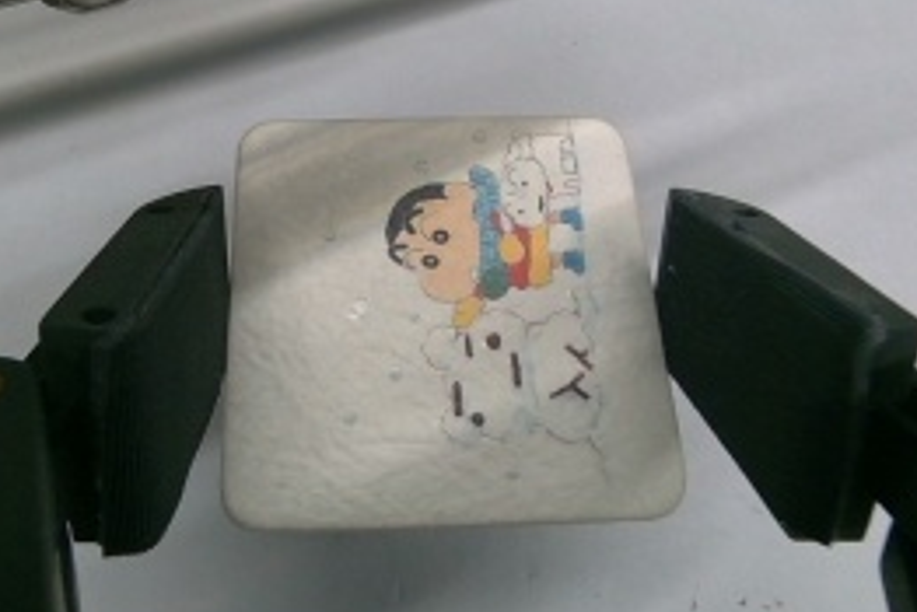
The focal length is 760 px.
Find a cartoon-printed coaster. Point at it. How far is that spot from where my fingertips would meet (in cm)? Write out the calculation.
Where the fingertips would meet: pixel (460, 288), depth ≈ 11.4 cm
Cartoon-printed coaster: pixel (449, 379), depth ≈ 8.8 cm
Ahead = object depth - fingertip depth = 8.8 - 11.4 = -2.6 cm
Right of the fingertips ≈ -0.3 cm
Down from the fingertips ≈ 0.9 cm
Distance = sqrt(ahead^2 + right^2 + down^2) = sqrt((-2.6)^2 + (-0.3)^2 + 0.9^2) = 2.8 cm
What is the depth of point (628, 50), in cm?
17.1
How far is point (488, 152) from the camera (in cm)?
9.9
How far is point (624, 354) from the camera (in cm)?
9.0
